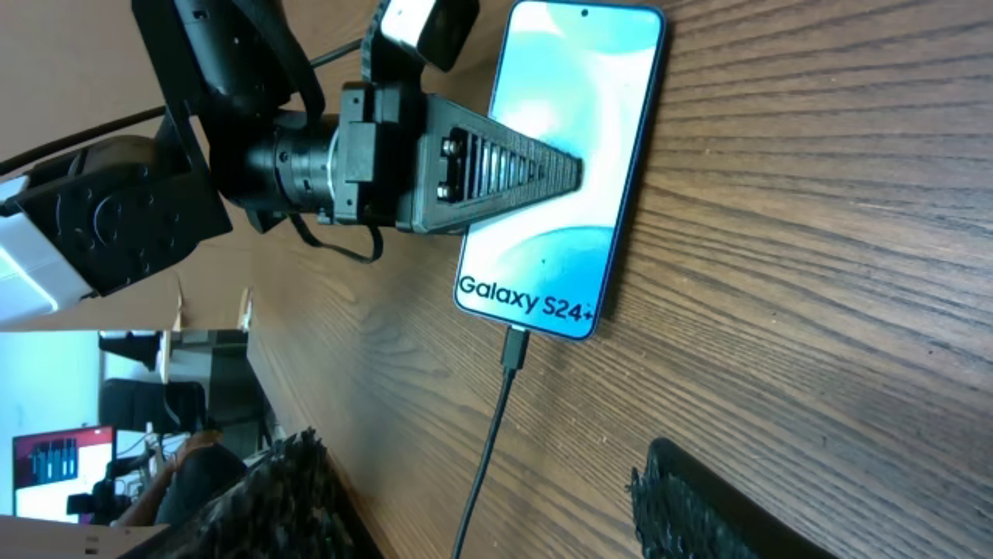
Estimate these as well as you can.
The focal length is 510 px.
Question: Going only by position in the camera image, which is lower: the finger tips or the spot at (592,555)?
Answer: the spot at (592,555)

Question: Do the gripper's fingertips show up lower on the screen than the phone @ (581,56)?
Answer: yes

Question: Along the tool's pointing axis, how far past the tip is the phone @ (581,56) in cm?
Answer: 19.1

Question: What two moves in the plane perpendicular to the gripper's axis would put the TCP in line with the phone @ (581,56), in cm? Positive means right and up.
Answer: [4.1, 6.7]

